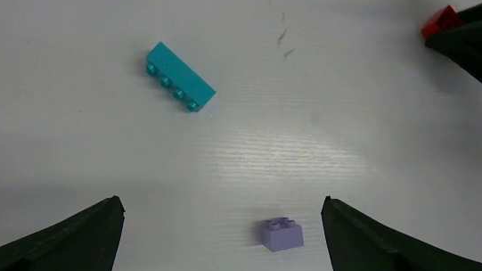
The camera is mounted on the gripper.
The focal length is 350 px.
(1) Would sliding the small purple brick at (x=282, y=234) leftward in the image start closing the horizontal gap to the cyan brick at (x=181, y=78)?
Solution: yes
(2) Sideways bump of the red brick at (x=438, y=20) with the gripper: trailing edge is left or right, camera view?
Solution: left
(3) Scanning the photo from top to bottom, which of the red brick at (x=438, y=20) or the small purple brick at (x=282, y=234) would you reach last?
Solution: the small purple brick
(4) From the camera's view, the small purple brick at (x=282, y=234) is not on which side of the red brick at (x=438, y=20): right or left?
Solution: right
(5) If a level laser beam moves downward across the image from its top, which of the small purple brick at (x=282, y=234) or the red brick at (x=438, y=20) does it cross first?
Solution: the red brick
